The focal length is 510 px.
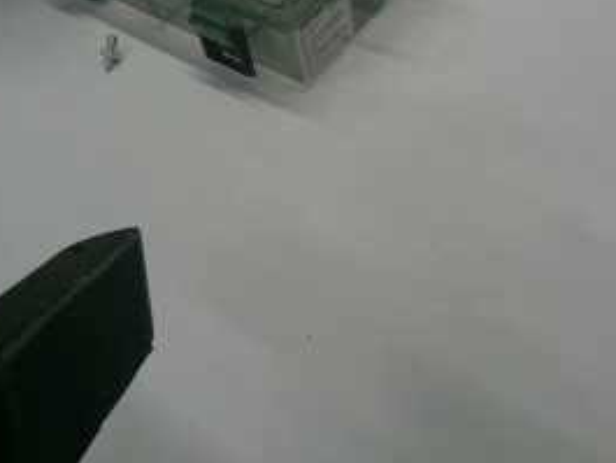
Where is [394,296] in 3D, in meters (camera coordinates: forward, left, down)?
(0.170, -0.029, 0.022)

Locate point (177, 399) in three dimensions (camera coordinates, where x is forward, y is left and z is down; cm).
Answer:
(16.9, 4.2, 5.5)

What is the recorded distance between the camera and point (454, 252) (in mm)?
173

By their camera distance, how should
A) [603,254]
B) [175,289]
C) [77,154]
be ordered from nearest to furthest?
1. [603,254]
2. [175,289]
3. [77,154]

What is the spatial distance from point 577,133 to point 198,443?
0.569ft

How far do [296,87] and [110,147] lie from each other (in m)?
0.09

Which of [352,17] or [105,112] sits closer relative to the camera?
[352,17]

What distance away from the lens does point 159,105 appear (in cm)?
23.5

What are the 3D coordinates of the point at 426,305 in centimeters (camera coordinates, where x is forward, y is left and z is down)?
(16.6, -4.0, 2.5)

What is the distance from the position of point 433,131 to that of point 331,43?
60mm

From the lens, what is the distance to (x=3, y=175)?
0.23 metres

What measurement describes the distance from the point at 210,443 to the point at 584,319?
12.4cm

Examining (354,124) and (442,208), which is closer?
(442,208)

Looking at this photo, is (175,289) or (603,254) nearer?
(603,254)

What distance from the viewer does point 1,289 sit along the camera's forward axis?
0.660 feet

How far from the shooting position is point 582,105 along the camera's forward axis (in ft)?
0.63

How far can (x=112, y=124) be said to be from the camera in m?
0.23

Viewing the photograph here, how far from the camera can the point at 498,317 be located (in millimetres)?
160

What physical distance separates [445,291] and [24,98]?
0.722 ft

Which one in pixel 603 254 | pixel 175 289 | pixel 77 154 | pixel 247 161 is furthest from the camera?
pixel 77 154

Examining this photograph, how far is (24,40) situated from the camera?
0.907ft

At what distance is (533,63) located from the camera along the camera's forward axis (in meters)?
0.20

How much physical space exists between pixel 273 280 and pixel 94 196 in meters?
0.09
